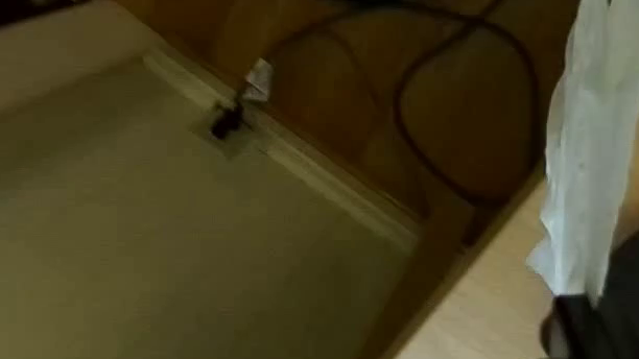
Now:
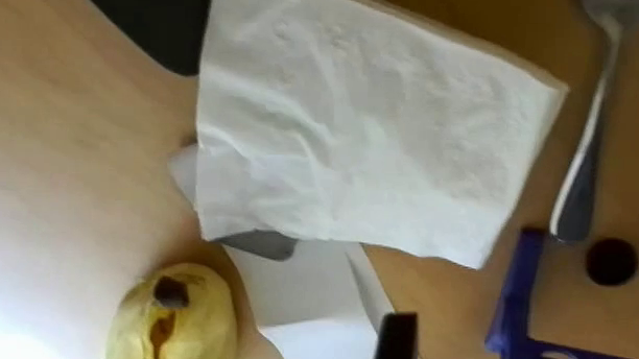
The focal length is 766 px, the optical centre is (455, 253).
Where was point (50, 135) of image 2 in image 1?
out of view
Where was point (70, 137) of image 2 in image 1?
out of view
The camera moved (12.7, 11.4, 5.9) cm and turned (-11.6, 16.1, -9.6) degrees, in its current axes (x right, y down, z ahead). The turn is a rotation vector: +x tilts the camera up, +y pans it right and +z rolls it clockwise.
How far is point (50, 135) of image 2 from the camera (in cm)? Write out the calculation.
Same point in image 1: out of view, so can't triangulate
Depth: about 42.6 cm
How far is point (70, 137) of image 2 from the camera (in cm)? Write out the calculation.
Same point in image 1: out of view, so can't triangulate
Depth: about 42.6 cm
